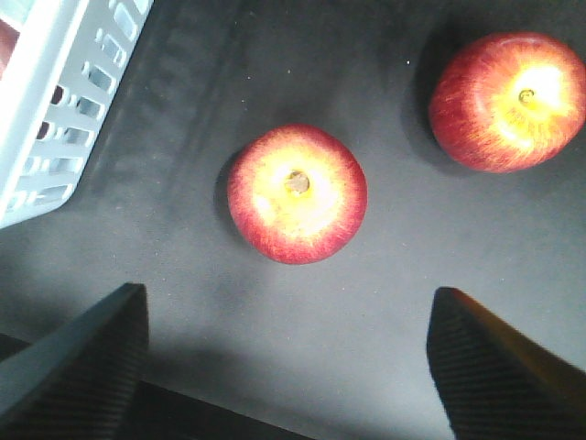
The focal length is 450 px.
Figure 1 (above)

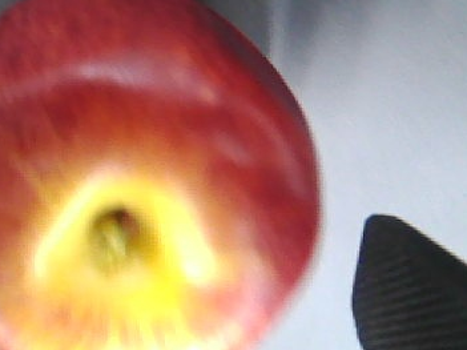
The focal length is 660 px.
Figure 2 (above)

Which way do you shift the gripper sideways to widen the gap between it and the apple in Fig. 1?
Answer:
Left
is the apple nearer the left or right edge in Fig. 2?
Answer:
Left
